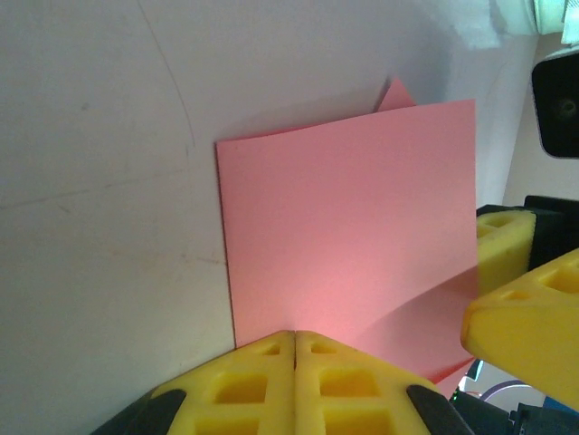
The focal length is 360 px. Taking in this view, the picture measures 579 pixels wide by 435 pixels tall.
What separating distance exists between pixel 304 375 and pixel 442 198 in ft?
0.248

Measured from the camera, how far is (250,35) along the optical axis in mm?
64

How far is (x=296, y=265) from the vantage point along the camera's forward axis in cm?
8.6

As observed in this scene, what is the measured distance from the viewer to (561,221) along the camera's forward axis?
0.483 feet

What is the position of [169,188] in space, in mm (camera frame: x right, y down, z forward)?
(-20, -5, 58)

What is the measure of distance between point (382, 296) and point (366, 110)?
0.186 ft

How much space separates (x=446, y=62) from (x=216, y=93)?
138 mm

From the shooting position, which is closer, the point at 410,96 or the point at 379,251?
the point at 379,251

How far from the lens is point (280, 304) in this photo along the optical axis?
8.6cm

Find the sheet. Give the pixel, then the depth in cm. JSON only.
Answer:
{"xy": [353, 236], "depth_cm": 9.7}

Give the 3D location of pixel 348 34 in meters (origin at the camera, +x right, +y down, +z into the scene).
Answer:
(0.015, -0.046, 0.090)

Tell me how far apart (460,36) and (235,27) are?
151 millimetres

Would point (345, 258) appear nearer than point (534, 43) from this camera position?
Yes

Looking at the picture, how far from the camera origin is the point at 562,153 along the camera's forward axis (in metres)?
0.152

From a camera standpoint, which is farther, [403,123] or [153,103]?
[403,123]

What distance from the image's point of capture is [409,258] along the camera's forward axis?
0.365 feet

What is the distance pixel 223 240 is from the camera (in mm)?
70

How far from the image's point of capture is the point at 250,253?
76 millimetres
